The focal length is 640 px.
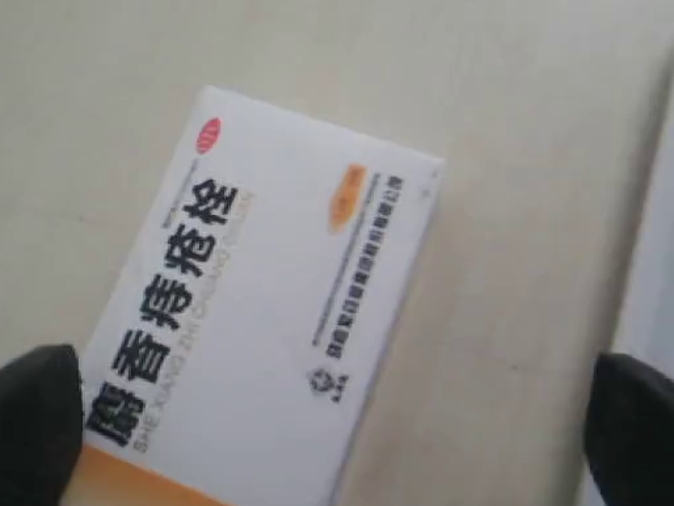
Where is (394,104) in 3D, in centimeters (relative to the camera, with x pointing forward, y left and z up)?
(19.5, -1.7, 4.5)

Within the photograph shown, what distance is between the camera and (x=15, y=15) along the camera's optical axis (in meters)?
0.216

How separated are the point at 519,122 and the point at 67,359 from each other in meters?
0.137

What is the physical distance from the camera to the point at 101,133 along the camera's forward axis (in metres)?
0.202

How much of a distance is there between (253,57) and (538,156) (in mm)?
93

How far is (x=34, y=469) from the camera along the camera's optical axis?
4.09 inches

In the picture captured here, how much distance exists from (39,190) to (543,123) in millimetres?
153

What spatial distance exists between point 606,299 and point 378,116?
0.083 meters

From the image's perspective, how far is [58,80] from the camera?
208 mm

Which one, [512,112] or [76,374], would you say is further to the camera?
[512,112]

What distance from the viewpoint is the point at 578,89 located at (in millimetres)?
188

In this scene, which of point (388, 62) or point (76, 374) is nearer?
point (76, 374)

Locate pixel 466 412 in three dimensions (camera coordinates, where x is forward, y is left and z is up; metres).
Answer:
(0.171, -0.034, -0.041)

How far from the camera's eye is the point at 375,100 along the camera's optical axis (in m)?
0.195

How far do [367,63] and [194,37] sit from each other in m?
0.057

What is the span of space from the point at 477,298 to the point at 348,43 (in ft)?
0.291

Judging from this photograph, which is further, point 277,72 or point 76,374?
point 277,72

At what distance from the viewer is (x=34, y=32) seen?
0.213 m

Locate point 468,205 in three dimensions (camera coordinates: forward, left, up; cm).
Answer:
(18.5, -3.8, 1.4)

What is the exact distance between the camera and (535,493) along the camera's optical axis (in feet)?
0.539

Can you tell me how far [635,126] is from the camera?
0.599 ft
